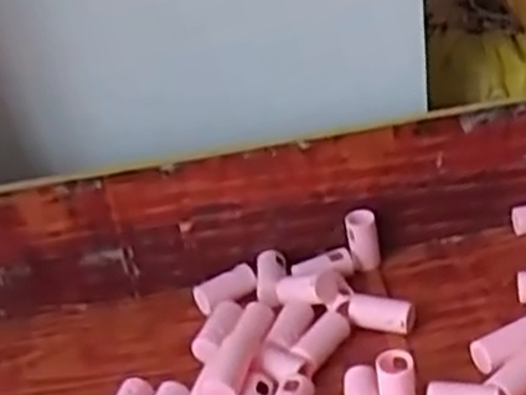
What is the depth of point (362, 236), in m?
0.903
